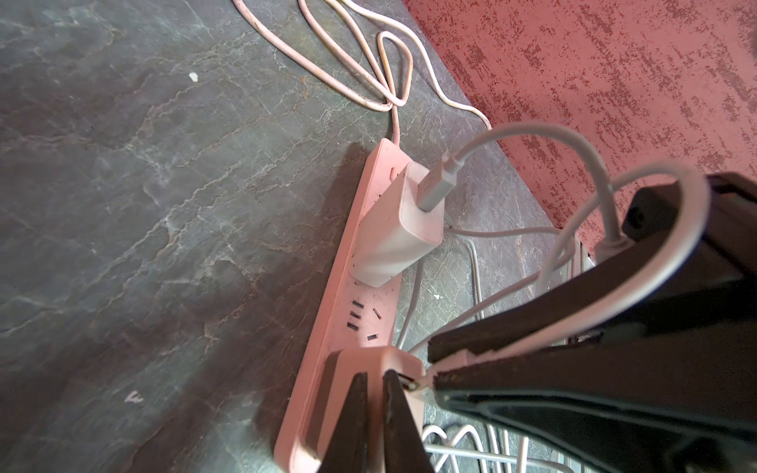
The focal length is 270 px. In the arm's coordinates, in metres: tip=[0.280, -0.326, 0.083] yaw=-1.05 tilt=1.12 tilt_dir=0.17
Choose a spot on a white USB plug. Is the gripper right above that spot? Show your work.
White USB plug: at (453, 364)
Where the gripper would land: (335, 388)
Gap right in the picture ≈ 0.015 m
Gap up in the picture ≈ 0.005 m
Picture right, in the arm's axes = (cos(yaw), sin(yaw)) = (cos(-1.05), sin(-1.05)) = (0.498, -0.867)
Picture up, in the arm's axes = (-sin(yaw), cos(yaw)) = (0.867, 0.498)
Move = gap right × picture right + gap up × picture up = 0.015 × (0.498, -0.867) + 0.005 × (0.867, 0.498) = (0.012, -0.011) m
Goal = tip + move = (0.280, -0.326) + (0.012, -0.011) = (0.292, -0.337) m
Distance to move = √(0.012² + (-0.011)²) = 0.016 m
Lined up (within 0.02 m)? 0.016 < 0.02, so yes
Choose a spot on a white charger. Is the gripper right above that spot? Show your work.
White charger: at (399, 233)
Where the gripper would land: (335, 388)
Gap right in the picture ≈ 0.008 m
Gap up in the picture ≈ 0.059 m
Picture right, in the arm's axes = (cos(yaw), sin(yaw)) = (cos(-1.05), sin(-1.05)) = (0.498, -0.867)
Picture up, in the arm's axes = (-sin(yaw), cos(yaw)) = (0.867, 0.498)
Move = gap right × picture right + gap up × picture up = 0.008 × (0.498, -0.867) + 0.059 × (0.867, 0.498) = (0.055, 0.022) m
Goal = tip + move = (0.280, -0.326) + (0.055, 0.022) = (0.335, -0.304) m
Distance to move = √(0.055² + 0.022²) = 0.059 m
Lined up (within 0.02 m)? 0.059 ≥ 0.02, so no
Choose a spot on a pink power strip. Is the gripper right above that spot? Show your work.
Pink power strip: at (360, 295)
Where the gripper would land: (335, 388)
Gap right in the picture ≈ 0.021 m
Gap up in the picture ≈ 0.048 m
Picture right, in the arm's axes = (cos(yaw), sin(yaw)) = (cos(-1.05), sin(-1.05)) = (0.498, -0.867)
Picture up, in the arm's axes = (-sin(yaw), cos(yaw)) = (0.867, 0.498)
Move = gap right × picture right + gap up × picture up = 0.021 × (0.498, -0.867) + 0.048 × (0.867, 0.498) = (0.052, 0.006) m
Goal = tip + move = (0.280, -0.326) + (0.052, 0.006) = (0.332, -0.320) m
Distance to move = √(0.052² + 0.006²) = 0.052 m
Lined up (within 0.02 m)? 0.052 ≥ 0.02, so no
